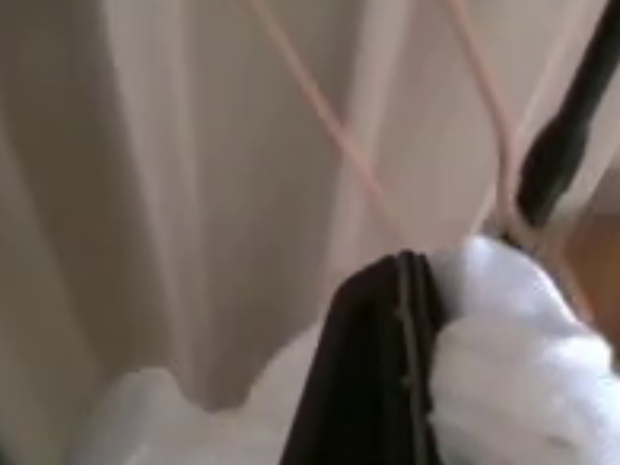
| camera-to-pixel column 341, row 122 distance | 89 centimetres |
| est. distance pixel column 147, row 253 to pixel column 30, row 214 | 10 centimetres |
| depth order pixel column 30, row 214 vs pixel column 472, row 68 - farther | pixel column 472, row 68 |
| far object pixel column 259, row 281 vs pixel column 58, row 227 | pixel column 259, row 281 |
